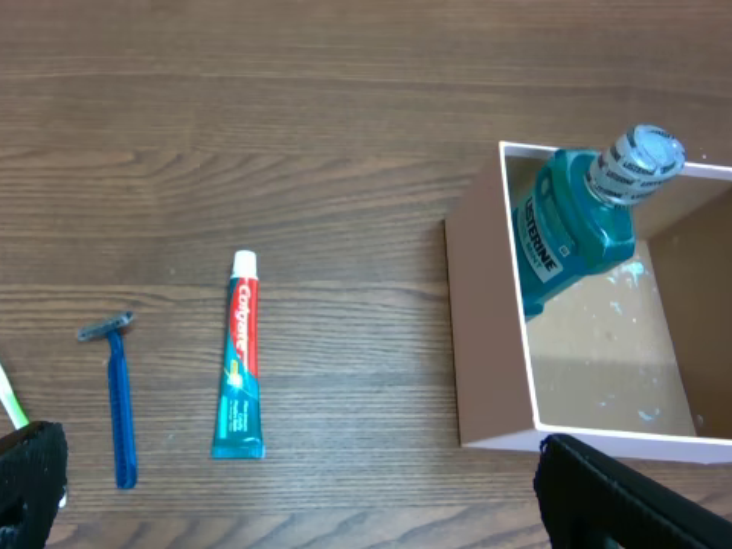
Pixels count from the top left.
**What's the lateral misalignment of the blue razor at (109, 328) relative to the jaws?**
Left 5.3 in

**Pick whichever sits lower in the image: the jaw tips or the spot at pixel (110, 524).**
The spot at pixel (110, 524)

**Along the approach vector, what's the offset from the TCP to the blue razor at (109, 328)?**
~8.9 in

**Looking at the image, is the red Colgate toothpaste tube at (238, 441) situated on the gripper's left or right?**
Left

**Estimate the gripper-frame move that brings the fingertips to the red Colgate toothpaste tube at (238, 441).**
Left 1.5 in, then down 6.6 in, then forward 6.8 in

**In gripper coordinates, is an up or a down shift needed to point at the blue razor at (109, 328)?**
Down

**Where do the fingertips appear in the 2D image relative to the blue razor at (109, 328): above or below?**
Below

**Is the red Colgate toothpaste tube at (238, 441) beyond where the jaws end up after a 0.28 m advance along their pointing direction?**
Nope

